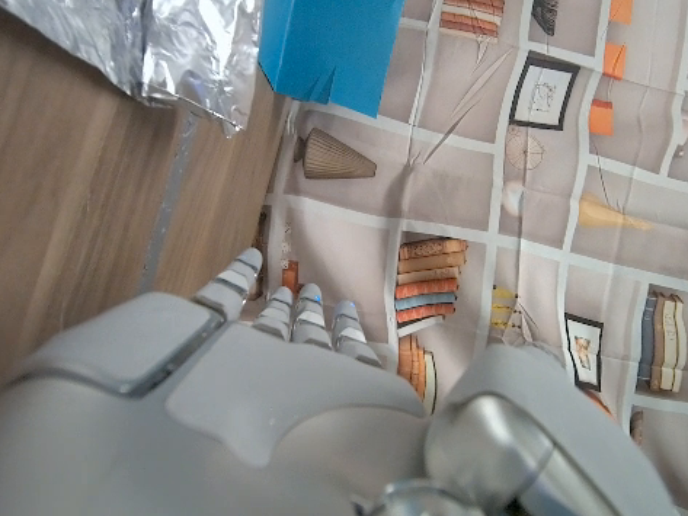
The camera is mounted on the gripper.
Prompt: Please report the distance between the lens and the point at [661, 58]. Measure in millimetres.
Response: 571 mm

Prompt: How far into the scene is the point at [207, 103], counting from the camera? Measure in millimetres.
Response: 181 mm

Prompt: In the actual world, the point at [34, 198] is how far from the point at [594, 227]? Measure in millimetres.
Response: 685 mm

